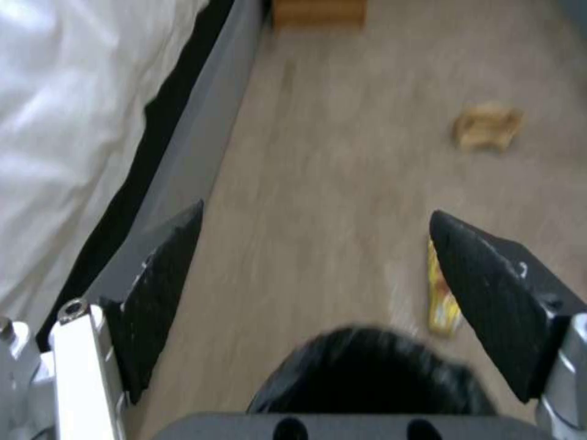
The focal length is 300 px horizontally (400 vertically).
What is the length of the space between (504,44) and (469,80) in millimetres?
252

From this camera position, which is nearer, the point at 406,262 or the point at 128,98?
the point at 128,98

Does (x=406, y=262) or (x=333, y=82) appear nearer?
(x=406, y=262)

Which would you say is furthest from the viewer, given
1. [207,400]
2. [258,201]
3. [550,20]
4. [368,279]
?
[550,20]

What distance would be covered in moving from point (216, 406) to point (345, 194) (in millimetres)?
490

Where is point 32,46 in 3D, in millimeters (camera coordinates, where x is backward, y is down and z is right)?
(-305, -134, -268)

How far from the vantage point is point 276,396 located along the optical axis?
31.4 cm

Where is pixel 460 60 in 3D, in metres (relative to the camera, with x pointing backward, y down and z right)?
(-1.067, -0.429, 0.608)

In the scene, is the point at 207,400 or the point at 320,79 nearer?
the point at 207,400

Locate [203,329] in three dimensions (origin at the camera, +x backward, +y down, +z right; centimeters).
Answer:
(-64.6, 17.9, -19.2)

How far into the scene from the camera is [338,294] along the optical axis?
0.663 metres

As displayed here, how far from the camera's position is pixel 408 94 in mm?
991

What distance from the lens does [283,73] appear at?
1102mm

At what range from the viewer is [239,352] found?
618 millimetres

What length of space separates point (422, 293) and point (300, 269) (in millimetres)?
272

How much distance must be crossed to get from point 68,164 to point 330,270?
1.690 feet

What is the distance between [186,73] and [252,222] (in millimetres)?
315

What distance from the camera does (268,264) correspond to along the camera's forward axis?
0.712m

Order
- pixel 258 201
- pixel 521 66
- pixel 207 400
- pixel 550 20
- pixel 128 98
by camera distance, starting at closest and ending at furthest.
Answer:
pixel 128 98
pixel 207 400
pixel 258 201
pixel 521 66
pixel 550 20

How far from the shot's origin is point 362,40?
117.9cm

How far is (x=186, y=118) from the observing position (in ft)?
2.305

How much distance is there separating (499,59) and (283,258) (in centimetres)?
97.2

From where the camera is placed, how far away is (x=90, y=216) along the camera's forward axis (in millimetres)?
368
